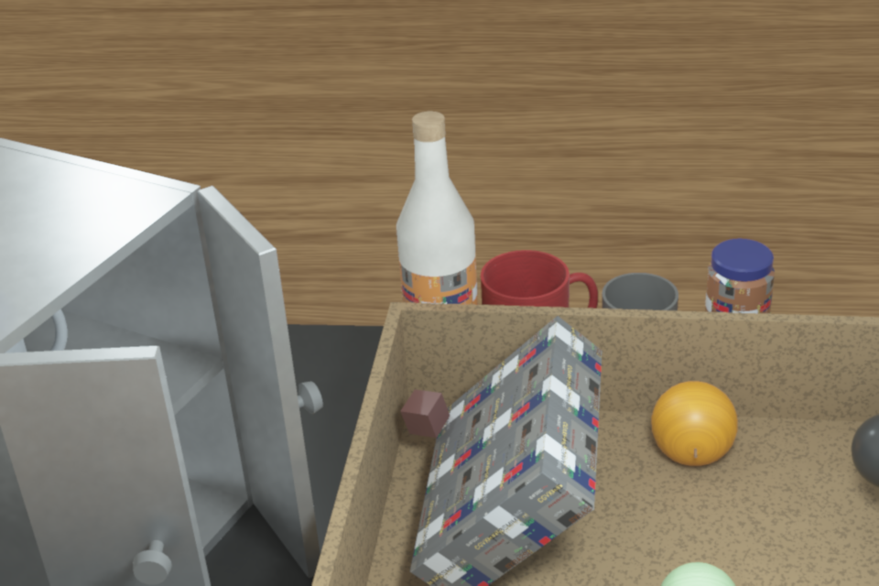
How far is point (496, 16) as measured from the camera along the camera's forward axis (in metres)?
4.06

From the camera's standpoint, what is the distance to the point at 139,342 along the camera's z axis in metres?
1.18

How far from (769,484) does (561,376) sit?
0.25 metres

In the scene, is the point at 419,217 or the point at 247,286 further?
the point at 419,217

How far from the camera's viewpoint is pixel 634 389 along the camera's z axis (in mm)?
1322

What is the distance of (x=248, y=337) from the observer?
42.61 inches

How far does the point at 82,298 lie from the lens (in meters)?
1.21

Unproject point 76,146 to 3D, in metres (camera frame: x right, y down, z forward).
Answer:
(-0.953, -0.386, 3.505)

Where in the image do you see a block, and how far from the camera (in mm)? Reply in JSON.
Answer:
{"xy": [425, 413], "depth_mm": 1238}

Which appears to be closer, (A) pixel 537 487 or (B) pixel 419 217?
(A) pixel 537 487

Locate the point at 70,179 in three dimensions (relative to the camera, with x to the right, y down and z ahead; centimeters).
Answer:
(-30.3, -9.3, 109.4)

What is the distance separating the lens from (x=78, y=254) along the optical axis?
99.7 cm

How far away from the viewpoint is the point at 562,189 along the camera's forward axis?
3187mm

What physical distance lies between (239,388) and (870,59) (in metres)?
2.96

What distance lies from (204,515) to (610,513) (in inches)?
14.74

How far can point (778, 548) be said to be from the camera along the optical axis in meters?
1.18

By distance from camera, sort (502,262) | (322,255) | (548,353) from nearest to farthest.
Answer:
1. (548,353)
2. (502,262)
3. (322,255)

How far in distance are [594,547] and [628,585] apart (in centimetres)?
5.3
